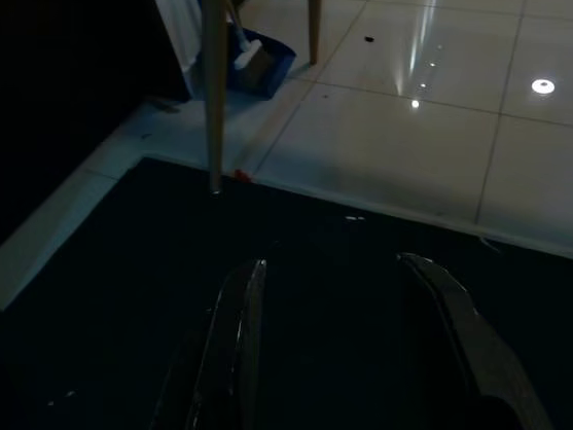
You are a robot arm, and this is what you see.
How far away does the red scrap at column 241, row 176 sit from the point where this was shot? Tell me briefly. -> 114.4 cm from the camera.
Give the 3D distance separating the spot at pixel column 25, row 286 and the red scrap at column 241, row 176. Answer in a sentence. -> It's about 58.0 cm.
What distance is there between the spot at pixel column 560, row 220 and the spot at pixel column 61, row 394? Answer in a sentence. -> I get 112.6 cm.
